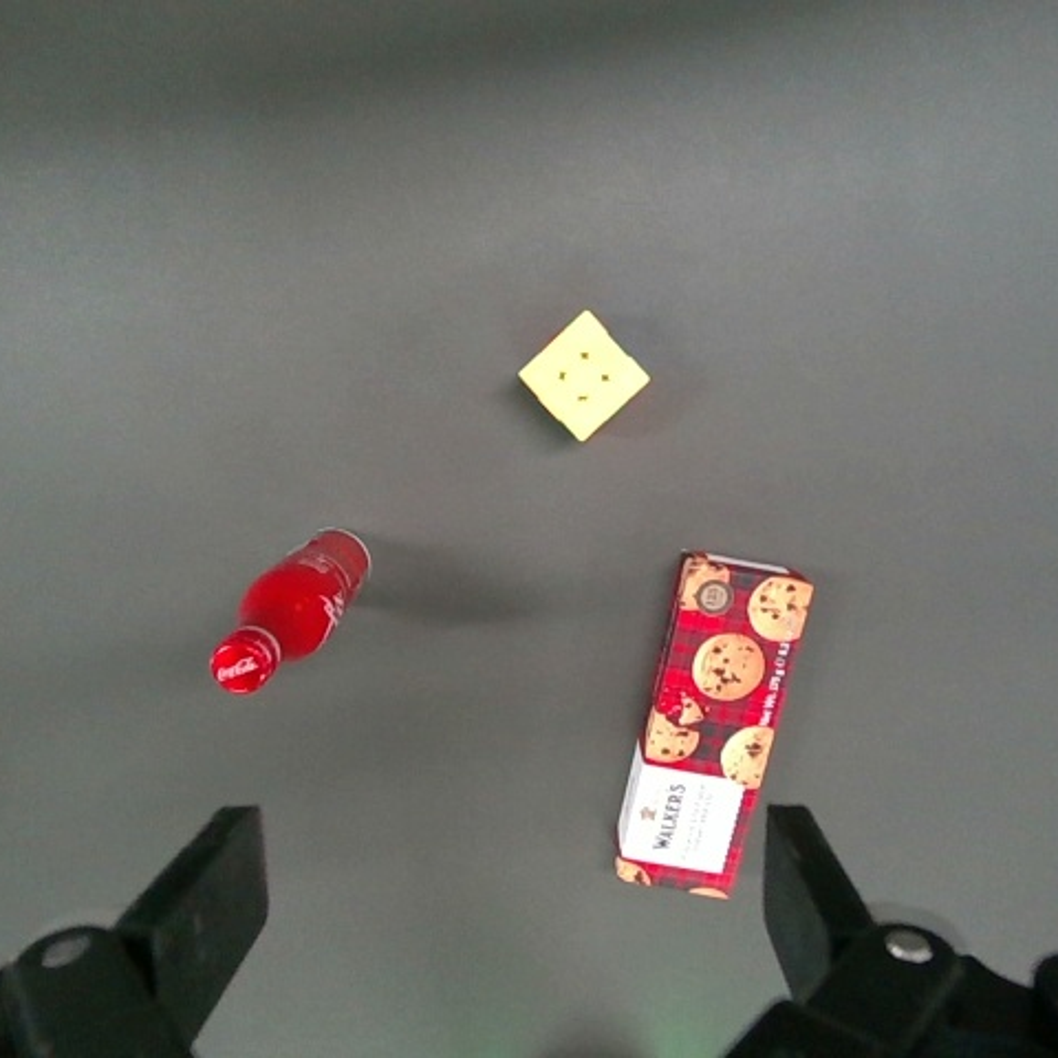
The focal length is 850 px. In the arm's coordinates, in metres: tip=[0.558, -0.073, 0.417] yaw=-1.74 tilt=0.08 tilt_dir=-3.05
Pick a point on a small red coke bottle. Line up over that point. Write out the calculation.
Small red coke bottle: pixel (292, 607)
Spot straight below the gripper: (533, 476)
Offset right in the image ≈ -0.130 m
Offset up in the image ≈ -0.050 m
Image right, in the arm's axes = (cos(yaw), sin(yaw)) = (cos(-1.74), sin(-1.74)) = (-0.168, -0.986)
Image up, in the arm's axes = (-sin(yaw), cos(yaw)) = (0.986, -0.168)
Move = offset right × image right + offset up × image up = -0.130 × (-0.168, -0.986) + (-0.050) × (0.986, -0.168) = (-0.027, 0.137) m
New position = tip + move = (0.558, -0.073) + (-0.027, 0.137) = (0.531, 0.064) m
Length of the move = √((-0.027)² + 0.137²) = 0.140 m
Lined up before the move (within 0.02 m)? 0.140 ≥ 0.02, so no
